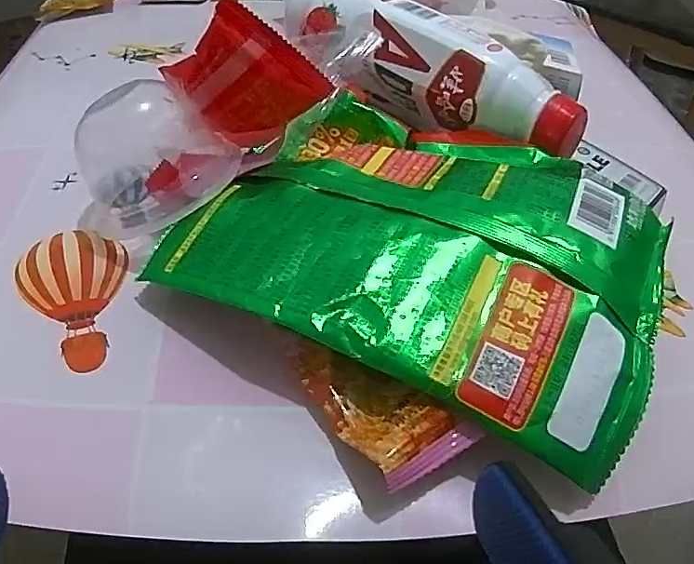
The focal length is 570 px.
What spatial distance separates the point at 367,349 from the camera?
194 mm

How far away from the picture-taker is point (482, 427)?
189mm

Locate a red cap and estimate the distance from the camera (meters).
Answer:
(559, 127), 0.268 meters

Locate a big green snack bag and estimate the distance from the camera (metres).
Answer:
(421, 282), 0.207 metres

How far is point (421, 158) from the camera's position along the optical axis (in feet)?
0.865

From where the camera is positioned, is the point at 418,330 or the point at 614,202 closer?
the point at 418,330

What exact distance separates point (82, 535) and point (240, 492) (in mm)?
61

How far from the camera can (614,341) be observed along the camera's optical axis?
19.9 centimetres

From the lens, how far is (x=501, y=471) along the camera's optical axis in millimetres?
106

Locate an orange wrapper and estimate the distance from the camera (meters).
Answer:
(375, 422), 0.197 meters

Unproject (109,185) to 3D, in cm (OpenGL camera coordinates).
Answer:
(-11.3, 4.8, -25.8)

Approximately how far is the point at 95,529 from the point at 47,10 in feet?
1.794

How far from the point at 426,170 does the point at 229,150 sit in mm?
95

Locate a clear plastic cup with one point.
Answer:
(133, 152)

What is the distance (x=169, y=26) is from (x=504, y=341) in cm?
44.0

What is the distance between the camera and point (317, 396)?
0.692 ft

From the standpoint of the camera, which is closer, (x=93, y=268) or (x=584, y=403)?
(x=584, y=403)

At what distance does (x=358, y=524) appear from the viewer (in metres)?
0.188

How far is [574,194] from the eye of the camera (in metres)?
0.234

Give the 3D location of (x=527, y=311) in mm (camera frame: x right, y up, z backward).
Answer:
(66, -10, -201)

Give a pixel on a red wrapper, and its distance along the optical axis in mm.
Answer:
(245, 77), 253 mm

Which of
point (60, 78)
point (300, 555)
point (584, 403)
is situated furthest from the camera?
point (60, 78)
